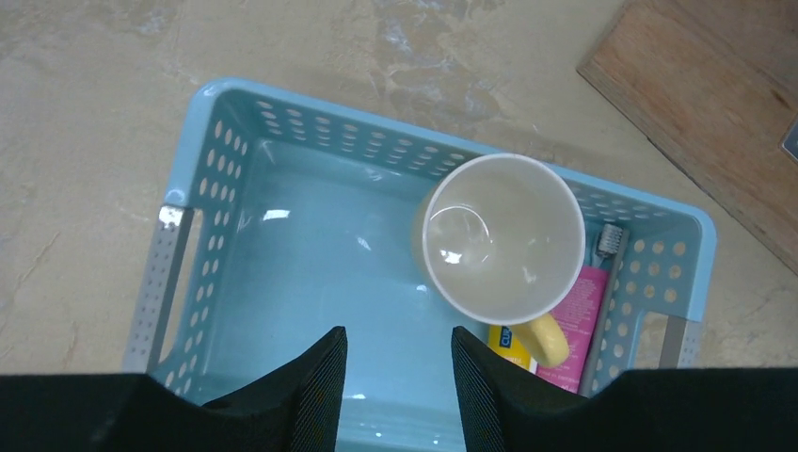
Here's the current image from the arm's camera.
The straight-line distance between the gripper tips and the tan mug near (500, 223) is 134 millimeters.
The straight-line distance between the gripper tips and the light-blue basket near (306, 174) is 163 millimeters.
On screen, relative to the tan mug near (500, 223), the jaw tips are lower.
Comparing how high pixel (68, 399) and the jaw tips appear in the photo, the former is lower.
